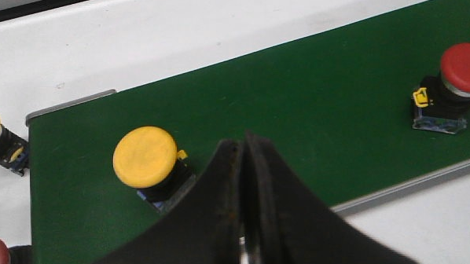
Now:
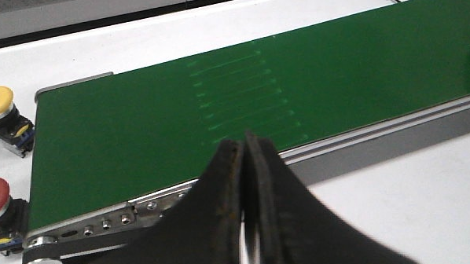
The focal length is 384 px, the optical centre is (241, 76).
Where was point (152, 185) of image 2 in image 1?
hidden
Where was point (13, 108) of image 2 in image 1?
[3, 130]
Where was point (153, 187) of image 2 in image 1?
hidden
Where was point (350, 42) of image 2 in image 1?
[400, 50]
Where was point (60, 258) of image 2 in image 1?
out of view
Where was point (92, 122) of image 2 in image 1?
[95, 160]
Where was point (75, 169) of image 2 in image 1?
[80, 226]
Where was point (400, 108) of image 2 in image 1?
[461, 151]
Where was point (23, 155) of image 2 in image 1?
[21, 174]
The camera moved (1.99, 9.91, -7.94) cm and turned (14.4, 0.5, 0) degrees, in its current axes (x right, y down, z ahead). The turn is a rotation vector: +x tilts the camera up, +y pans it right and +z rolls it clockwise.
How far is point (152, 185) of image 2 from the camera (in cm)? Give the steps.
Match in image 1: hidden, so can't triangulate
Estimated depth ≈ 31.2 cm
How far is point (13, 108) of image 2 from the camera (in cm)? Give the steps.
Match in image 1: (3, 130)
Lens distortion: small
With the camera's turn undone = (3, 130) rotated by (-14.4, -0.5, 0) degrees = (-19, 235)
Shift in y = 235 − 108 = 127 px
Pixels from centre = 235 − 76 = 159 px
Depth = (focal length × move down − pixels from centre × move ahead) / shift = (384 × 9.91 − 159 × (-7.94)) / 127 = (3805.44 − (-1262.46)) / 127 = 5067.9 / 127 = 39.9 cm
